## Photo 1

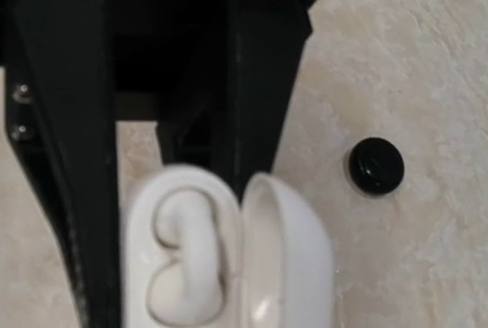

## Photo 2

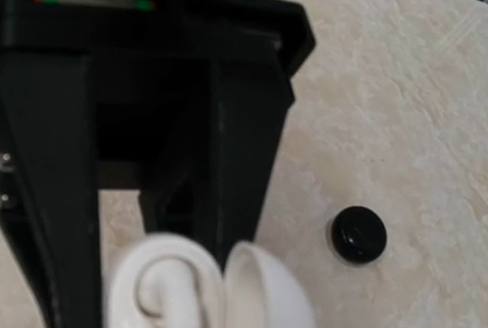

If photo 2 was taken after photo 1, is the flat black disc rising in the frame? no
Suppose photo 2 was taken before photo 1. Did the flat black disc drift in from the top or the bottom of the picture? the bottom
